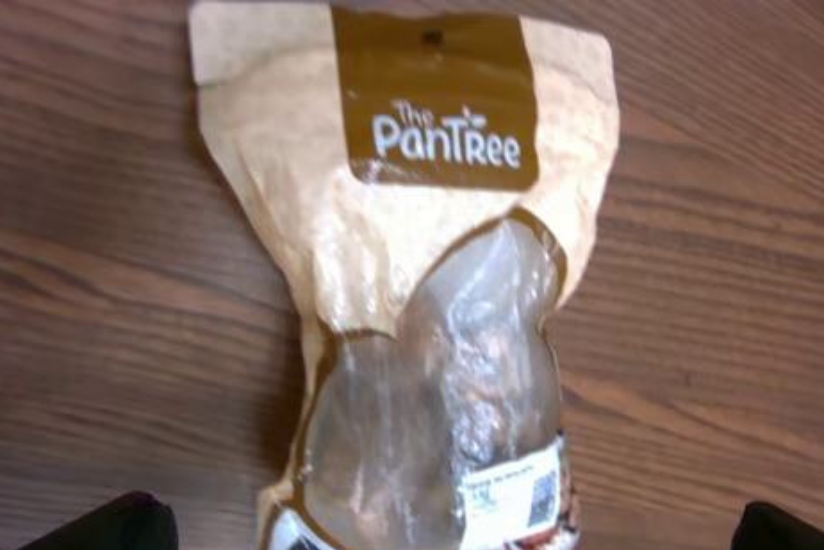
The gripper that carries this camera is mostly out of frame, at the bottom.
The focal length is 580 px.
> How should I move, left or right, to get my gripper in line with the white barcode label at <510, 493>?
right
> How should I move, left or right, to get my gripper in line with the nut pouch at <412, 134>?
left
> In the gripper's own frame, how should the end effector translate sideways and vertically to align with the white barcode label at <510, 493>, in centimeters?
2.4 centimeters right, 8.1 centimeters down
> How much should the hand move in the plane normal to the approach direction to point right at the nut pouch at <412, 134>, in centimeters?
1.0 centimeters left, 4.5 centimeters up
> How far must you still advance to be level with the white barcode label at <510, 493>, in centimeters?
9.6 centimeters
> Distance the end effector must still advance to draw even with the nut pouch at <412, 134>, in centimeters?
11.8 centimeters
